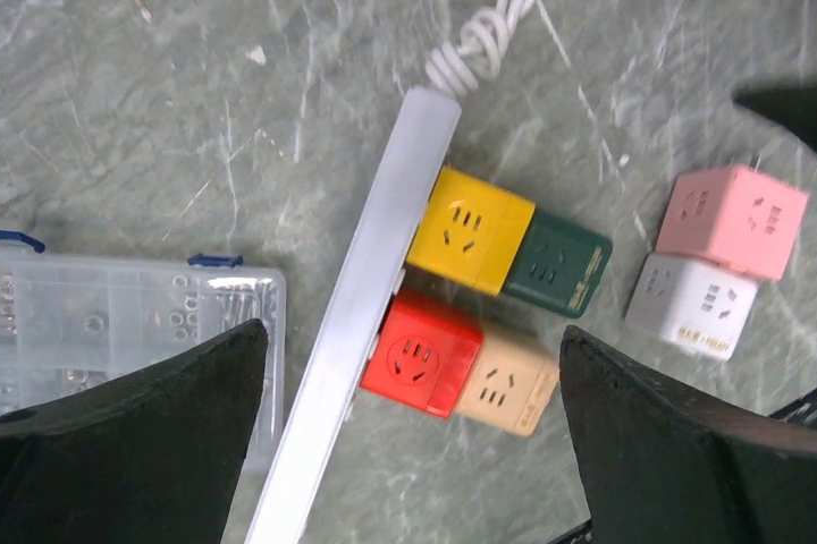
- Which border of the image, left or right, is farther from the white plug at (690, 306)? Return JSON.
- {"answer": "left"}
- With image rows numbered from the top starting at zero, is the row number of the white plug smaller than that of the pink socket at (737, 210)? Return JSON.
- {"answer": "no"}
- If the pink socket were pushed to the left in the image, would it end up nearer the photo's centre? Return JSON.
- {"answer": "yes"}
